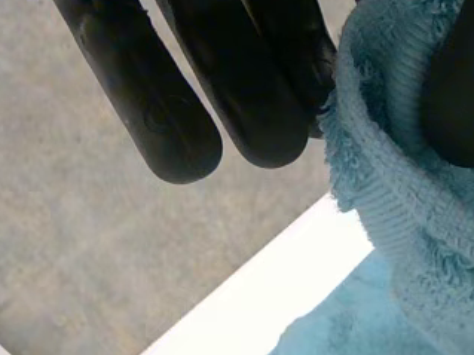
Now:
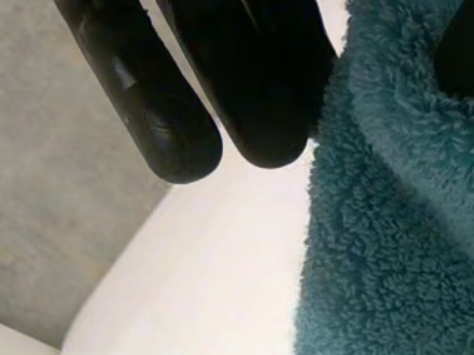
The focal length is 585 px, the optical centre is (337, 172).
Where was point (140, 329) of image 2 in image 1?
out of view
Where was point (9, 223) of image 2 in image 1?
[72, 289]
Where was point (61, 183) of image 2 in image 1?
[125, 263]
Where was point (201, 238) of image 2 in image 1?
[234, 342]
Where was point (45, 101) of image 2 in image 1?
[131, 191]
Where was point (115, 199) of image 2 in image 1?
[165, 287]
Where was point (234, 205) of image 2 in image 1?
[269, 319]
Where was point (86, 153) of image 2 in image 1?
[153, 242]
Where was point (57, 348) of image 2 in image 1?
out of view
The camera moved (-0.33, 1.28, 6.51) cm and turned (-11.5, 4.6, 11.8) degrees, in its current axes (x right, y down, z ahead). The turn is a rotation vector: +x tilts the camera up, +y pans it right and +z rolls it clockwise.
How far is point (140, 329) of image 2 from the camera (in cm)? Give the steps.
In image 1: out of view, so can't triangulate
Estimated depth ≈ 45.0 cm
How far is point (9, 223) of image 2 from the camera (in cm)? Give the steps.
In image 1: (72, 289)
Lens distortion: small
Without the rotation = (72, 289) rotated by (11.5, -4.6, -11.8) degrees = (40, 230)
Disparity in x = 40 - 9 = 31 px
Pixels from centre = 40 - 337 = -297 px
Depth = (focal length * move right - pixels from centre * move ahead) / disparity = (585 * (-0.33) - (-297) * 6.51) / 31 = (-193.05 - (-1933.47)) / 31 = 1740.42 / 31 = 56.1 cm
